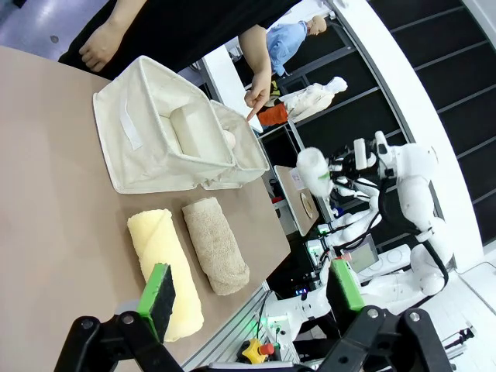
(1) Ignore everything else; how wide is the beige terry-cloth towel at (222, 263) in m? Leave out the unit.
Solution: 0.088
(2) Range to the beige terry-cloth towel at (222, 263) in m? Leave out the unit.
Solution: 0.559
(3) Next: overall length of the beige terry-cloth towel at (222, 263). Give it in m. Leave out the unit.
Solution: 0.203
(4) The pale yellow towel at (156, 240) is how far from the camera in m? Leave out the unit.
Solution: 0.417
